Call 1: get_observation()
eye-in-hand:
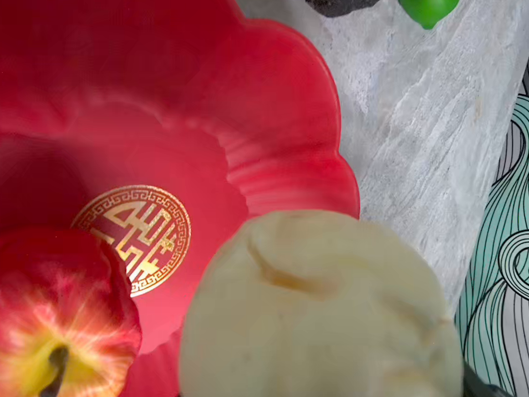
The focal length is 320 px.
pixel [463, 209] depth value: 44 cm
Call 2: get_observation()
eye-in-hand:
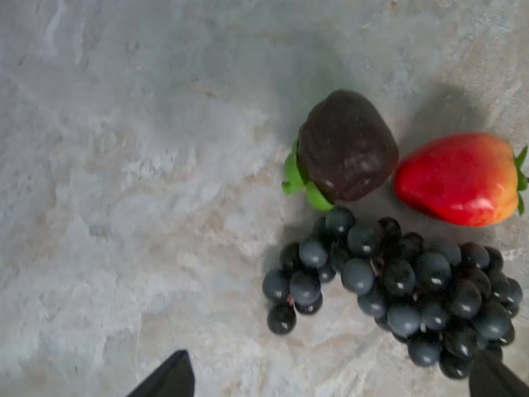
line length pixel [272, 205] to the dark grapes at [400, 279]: 9 cm
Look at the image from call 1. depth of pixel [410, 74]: 29 cm
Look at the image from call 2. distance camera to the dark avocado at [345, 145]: 16 cm
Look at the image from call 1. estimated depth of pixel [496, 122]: 43 cm
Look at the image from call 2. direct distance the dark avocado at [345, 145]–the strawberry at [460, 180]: 8 cm
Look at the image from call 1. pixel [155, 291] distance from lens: 21 cm
